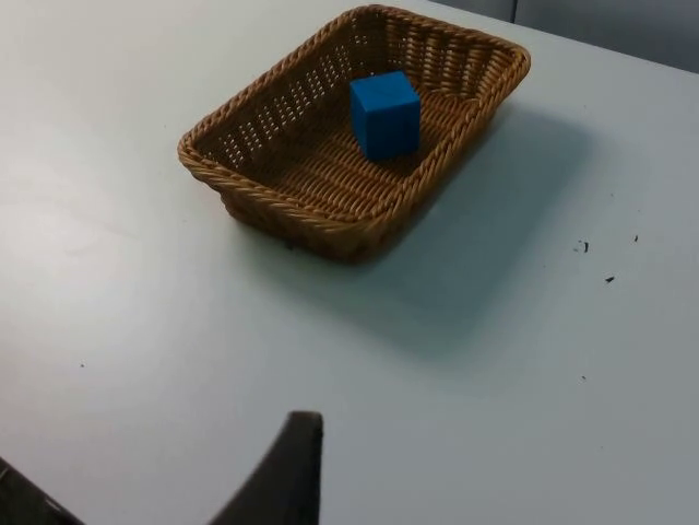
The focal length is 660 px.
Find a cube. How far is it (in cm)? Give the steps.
Pixel: (384, 113)
Endpoints: (378, 74), (394, 157)
Size in pixels = √((394 − 378)² + (157 − 74)²) = 85 px
True size ≈ 7.2 cm
Distance from the camera = focal length × true size ÷ size in pixels = 660 × 7.2 ÷ 85 = 55.9 cm
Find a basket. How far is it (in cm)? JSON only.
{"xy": [286, 203], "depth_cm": 47.3}
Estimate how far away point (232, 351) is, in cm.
47.0
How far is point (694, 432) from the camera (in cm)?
41.7
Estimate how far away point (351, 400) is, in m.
0.44
